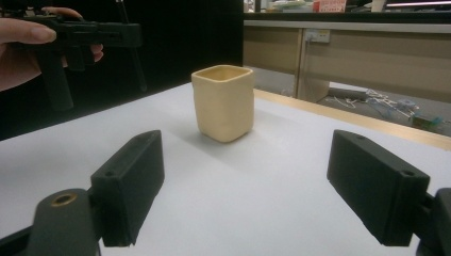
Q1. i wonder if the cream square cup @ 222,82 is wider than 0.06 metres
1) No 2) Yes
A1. 2) Yes

